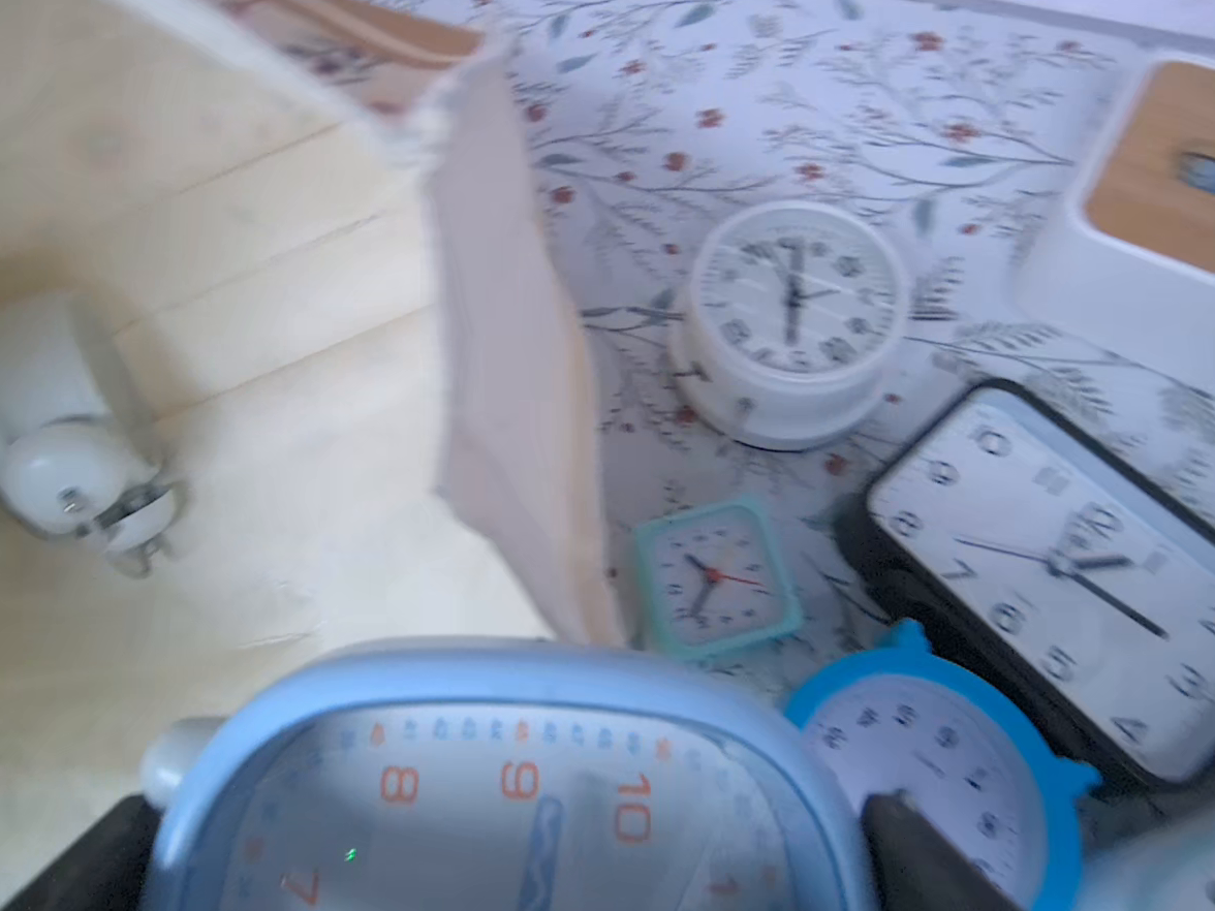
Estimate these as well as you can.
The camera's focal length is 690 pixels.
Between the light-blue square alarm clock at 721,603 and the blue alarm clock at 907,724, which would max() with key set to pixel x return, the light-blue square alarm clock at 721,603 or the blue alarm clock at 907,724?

The blue alarm clock

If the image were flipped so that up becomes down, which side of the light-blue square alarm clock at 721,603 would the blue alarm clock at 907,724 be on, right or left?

Right

